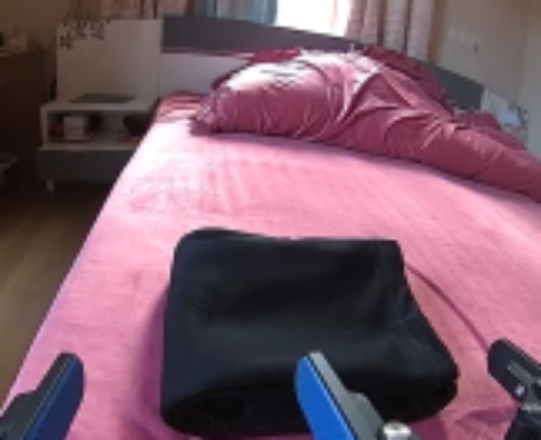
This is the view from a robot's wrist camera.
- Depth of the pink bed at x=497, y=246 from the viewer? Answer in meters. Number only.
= 0.771
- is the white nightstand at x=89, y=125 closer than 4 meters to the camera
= yep
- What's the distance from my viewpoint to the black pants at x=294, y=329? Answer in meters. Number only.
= 0.336
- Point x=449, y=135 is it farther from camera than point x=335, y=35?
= nope
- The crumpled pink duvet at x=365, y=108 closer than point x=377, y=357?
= nope
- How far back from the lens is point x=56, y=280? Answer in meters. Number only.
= 1.086
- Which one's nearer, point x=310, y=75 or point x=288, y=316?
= point x=288, y=316
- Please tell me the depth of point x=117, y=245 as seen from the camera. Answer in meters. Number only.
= 0.519
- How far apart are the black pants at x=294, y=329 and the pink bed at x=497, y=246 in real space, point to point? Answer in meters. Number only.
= 0.691
